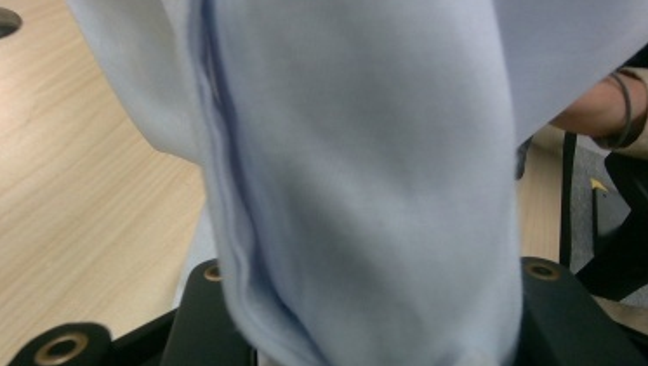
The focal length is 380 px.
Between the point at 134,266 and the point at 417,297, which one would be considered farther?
the point at 134,266

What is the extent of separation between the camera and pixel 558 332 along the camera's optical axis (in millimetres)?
61

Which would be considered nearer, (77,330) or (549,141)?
(77,330)

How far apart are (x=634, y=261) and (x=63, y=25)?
62.9 centimetres

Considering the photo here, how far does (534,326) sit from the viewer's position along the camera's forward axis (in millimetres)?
64

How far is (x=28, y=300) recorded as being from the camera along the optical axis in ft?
0.68

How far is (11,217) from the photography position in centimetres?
23.0

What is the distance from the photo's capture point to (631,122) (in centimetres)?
29.5

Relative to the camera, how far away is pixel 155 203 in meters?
0.26

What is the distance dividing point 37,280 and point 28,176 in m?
0.08

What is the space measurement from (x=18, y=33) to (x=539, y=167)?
485mm

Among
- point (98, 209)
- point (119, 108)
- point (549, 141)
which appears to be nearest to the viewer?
point (98, 209)

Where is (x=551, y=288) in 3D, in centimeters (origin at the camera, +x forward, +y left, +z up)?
(7.3, -4.4, -2.1)

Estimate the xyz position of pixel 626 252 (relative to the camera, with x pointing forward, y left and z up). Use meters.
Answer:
(0.415, -0.336, -0.077)

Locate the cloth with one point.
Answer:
(363, 167)

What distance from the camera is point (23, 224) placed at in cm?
22.9

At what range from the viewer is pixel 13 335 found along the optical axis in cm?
19.5

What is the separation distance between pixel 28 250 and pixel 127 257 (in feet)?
0.18
